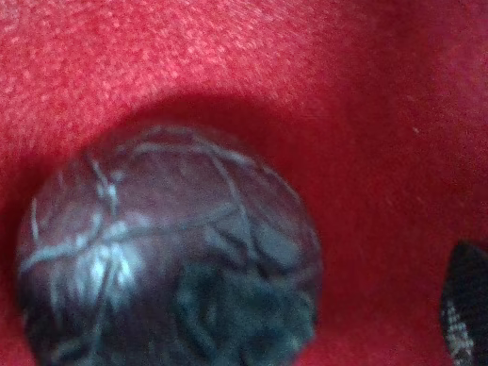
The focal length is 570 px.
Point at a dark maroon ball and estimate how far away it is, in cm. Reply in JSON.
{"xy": [168, 253], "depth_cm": 9.5}
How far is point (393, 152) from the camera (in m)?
0.152
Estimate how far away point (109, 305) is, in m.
0.095
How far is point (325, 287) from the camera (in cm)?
15.9
